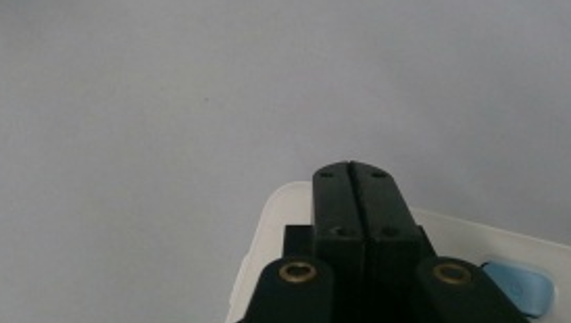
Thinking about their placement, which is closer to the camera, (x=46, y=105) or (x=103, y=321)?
(x=103, y=321)

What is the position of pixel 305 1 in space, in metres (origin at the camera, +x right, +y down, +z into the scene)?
(0.009, -0.071, 0.199)

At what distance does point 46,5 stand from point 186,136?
11.8 cm

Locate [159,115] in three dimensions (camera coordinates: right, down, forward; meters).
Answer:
(-0.054, -0.020, 0.198)

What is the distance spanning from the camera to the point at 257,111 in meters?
0.187

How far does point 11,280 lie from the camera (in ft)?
0.619

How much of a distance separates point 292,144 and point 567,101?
3.98 inches

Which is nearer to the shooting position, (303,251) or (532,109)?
(303,251)

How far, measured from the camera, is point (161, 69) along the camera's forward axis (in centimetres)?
20.6

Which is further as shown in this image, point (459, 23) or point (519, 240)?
point (459, 23)

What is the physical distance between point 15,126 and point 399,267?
20.5 cm

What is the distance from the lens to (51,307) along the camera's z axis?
180mm

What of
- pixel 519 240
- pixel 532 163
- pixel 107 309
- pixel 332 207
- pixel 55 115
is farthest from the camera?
pixel 55 115

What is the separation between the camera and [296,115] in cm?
18.2

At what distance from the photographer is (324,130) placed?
0.177 meters

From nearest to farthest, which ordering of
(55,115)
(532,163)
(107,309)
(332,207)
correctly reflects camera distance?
(332,207) < (532,163) < (107,309) < (55,115)

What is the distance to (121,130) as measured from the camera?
0.657 feet

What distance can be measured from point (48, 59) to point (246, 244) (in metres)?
0.141

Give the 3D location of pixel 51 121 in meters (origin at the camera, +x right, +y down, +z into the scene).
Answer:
(-0.107, -0.018, 0.211)

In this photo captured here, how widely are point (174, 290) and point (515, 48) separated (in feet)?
0.518

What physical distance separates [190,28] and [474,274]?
177 millimetres

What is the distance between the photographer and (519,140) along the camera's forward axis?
157mm

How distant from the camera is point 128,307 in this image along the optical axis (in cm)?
17.3
